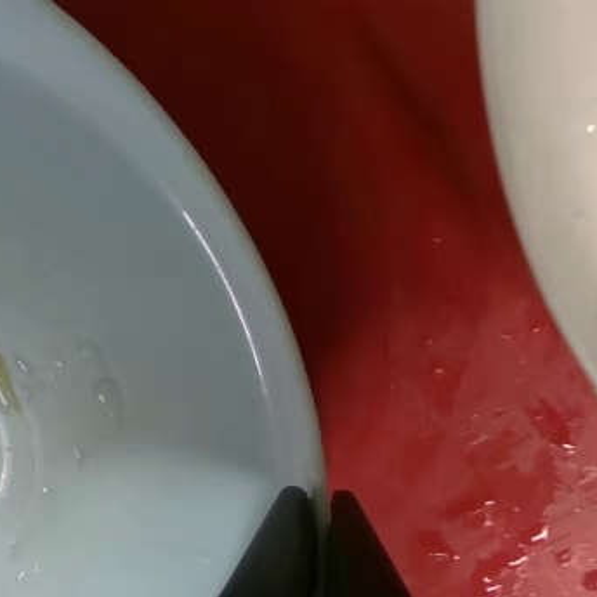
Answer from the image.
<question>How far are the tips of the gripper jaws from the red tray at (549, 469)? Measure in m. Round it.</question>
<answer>Approximately 0.04 m</answer>
